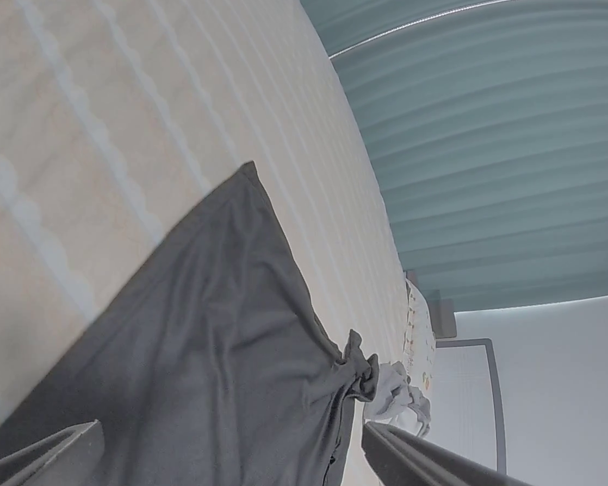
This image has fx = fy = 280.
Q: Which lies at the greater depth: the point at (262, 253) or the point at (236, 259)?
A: The point at (262, 253) lies farther out.
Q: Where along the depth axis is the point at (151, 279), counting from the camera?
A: 172 mm, roughly.
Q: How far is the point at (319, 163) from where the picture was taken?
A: Its depth is about 578 mm.
